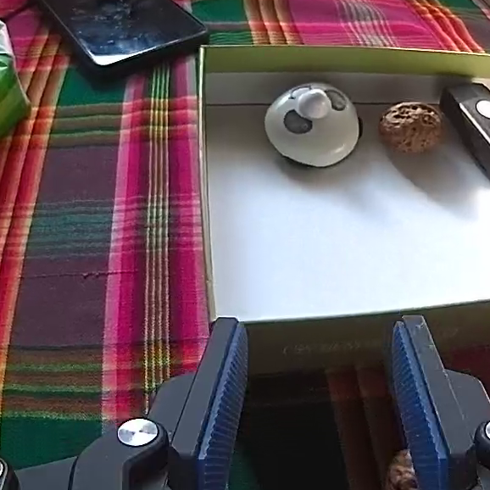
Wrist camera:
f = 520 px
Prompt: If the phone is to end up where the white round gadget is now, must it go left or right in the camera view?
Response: Right.

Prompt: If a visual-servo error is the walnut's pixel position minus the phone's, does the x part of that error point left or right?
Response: Right.

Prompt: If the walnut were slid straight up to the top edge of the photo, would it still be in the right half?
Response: Yes.

